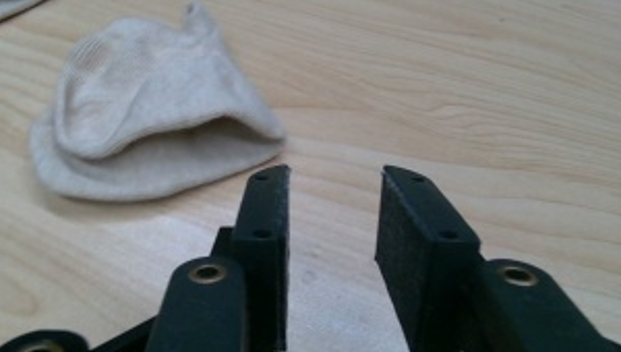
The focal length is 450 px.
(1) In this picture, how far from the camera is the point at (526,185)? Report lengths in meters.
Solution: Along the camera's viewing axis, the point at (526,185) is 0.187 m out.
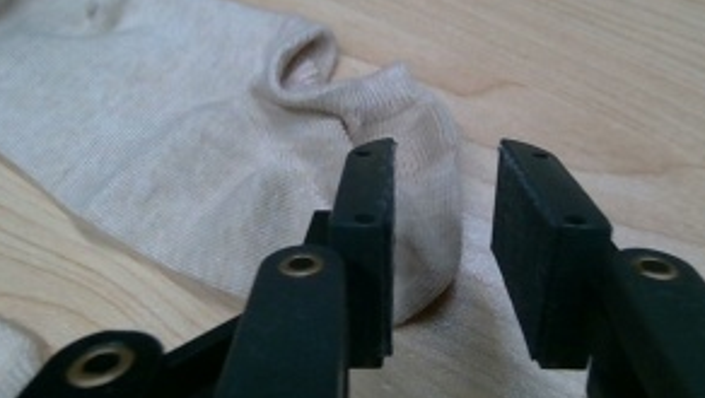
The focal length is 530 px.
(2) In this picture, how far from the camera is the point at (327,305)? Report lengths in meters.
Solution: Along the camera's viewing axis, the point at (327,305) is 0.064 m out.
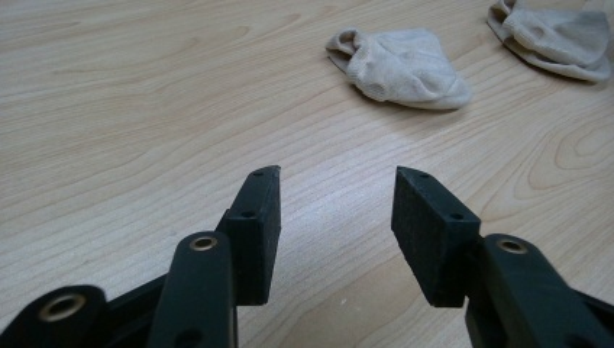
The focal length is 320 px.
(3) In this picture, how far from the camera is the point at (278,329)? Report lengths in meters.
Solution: Along the camera's viewing axis, the point at (278,329) is 0.133 m out.
